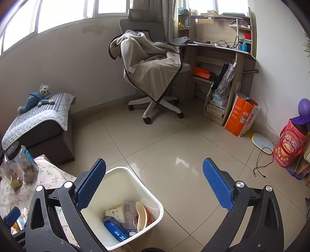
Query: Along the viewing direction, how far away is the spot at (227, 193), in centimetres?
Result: 6.1 cm.
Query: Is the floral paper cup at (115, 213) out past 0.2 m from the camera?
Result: Yep.
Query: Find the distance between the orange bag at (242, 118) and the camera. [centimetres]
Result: 78.8 cm.
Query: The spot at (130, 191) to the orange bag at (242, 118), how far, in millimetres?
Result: 948 mm.
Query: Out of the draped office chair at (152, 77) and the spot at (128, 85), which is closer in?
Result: The draped office chair at (152, 77).
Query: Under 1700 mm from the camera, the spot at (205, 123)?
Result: Yep.
